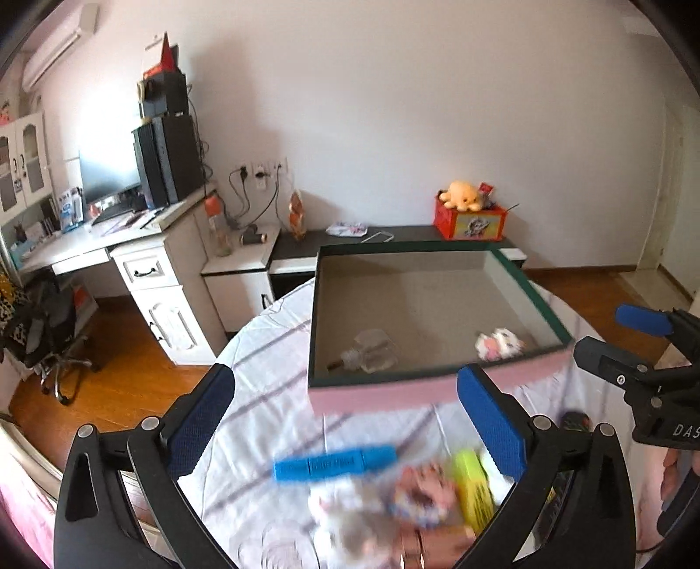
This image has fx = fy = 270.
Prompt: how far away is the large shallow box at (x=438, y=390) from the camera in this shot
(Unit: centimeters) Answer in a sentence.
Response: Seen from the camera, the large shallow box at (x=438, y=390) lies at a depth of 22.3 centimeters.

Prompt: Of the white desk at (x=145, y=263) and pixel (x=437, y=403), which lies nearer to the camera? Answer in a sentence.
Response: Checking the white desk at (x=145, y=263) against pixel (x=437, y=403), the one with less depth is pixel (x=437, y=403).

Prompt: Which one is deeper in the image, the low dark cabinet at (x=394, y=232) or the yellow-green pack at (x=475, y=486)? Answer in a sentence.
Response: Seen from the camera, of the yellow-green pack at (x=475, y=486) and the low dark cabinet at (x=394, y=232) the further one is the low dark cabinet.

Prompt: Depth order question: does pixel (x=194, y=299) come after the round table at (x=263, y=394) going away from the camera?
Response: Yep

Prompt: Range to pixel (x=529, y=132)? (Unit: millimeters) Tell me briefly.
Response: The distance from the camera to pixel (x=529, y=132) is 1045 millimeters.

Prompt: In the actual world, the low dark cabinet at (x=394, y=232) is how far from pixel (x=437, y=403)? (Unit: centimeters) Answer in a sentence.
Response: Pixel (x=437, y=403) lies at a distance from the low dark cabinet at (x=394, y=232) of about 112.1 centimeters.

